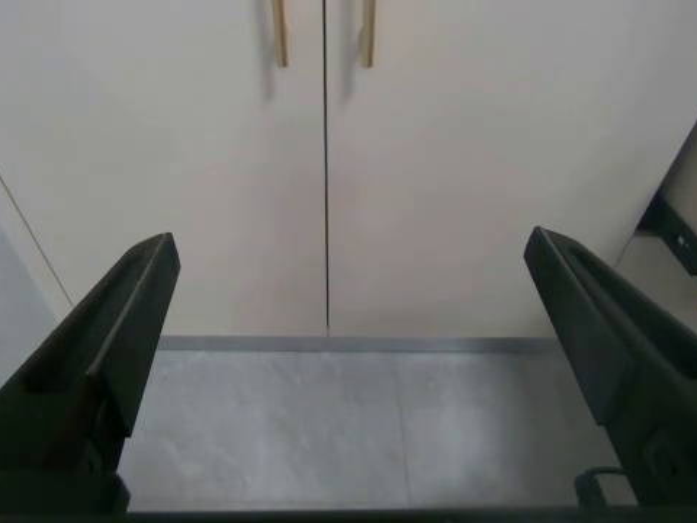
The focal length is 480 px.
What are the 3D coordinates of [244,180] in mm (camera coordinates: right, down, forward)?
(-128, -99, 574)

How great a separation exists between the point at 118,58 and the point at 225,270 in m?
0.31

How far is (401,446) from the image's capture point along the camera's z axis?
2.504ft

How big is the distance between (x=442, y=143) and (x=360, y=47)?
0.15 metres

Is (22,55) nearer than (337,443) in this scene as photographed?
Yes

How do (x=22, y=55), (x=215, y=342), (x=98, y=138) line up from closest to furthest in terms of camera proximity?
(x=22, y=55) < (x=98, y=138) < (x=215, y=342)

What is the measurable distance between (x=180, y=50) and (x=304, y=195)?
21.3 centimetres

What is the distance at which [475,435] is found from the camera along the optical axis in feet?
2.56

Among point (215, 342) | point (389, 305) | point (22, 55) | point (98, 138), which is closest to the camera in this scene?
point (22, 55)

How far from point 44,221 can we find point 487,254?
60.5 centimetres

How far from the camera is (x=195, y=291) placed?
705 mm

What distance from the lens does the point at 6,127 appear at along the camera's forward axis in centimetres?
51.5

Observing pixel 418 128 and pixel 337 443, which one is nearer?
pixel 418 128

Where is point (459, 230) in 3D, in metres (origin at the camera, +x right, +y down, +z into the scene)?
(0.145, -0.042, 0.637)

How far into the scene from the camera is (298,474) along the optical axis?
72.8 centimetres

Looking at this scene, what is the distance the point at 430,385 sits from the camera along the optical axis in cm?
83.9

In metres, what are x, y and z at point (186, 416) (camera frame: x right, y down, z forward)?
(-0.277, 0.263, 0.787)

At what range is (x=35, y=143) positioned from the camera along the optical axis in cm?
53.0

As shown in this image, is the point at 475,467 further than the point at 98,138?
Yes

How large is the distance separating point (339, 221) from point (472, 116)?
0.21 m

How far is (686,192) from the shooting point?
1.907 feet

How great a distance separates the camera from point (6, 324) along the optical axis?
61.7 centimetres

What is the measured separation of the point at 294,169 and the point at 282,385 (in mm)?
426
